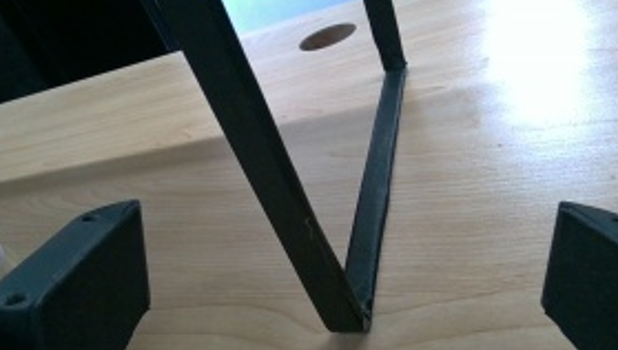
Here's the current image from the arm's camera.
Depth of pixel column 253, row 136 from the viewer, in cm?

11 centimeters

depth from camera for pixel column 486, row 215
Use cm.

18 centimeters

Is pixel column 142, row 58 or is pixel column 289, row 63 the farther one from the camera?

Pixel column 142, row 58

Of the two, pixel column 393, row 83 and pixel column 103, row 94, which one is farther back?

Pixel column 103, row 94

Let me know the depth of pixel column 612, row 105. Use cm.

21 centimeters

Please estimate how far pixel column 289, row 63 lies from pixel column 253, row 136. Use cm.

29 centimeters

